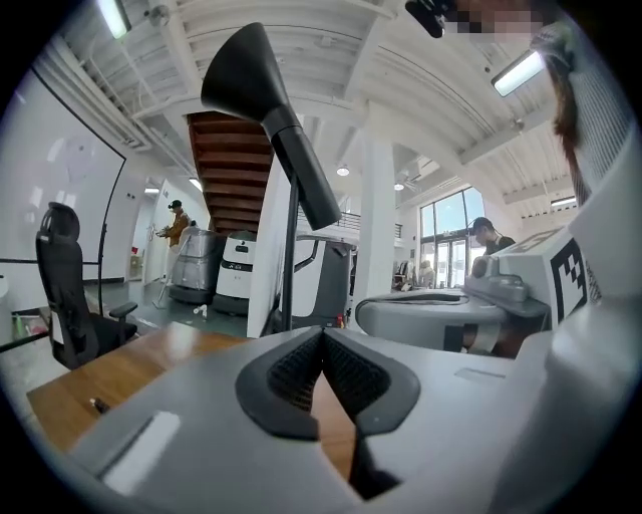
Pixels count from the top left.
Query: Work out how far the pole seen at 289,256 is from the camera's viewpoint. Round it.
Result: Maybe 16 cm.
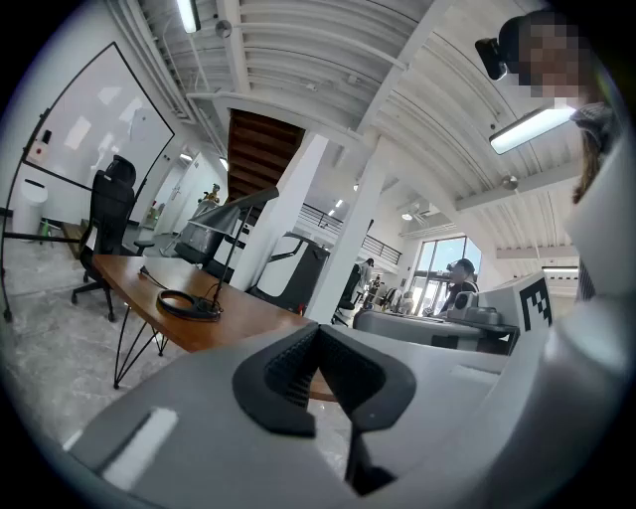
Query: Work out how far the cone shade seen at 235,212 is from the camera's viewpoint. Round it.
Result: Maybe 46 cm.
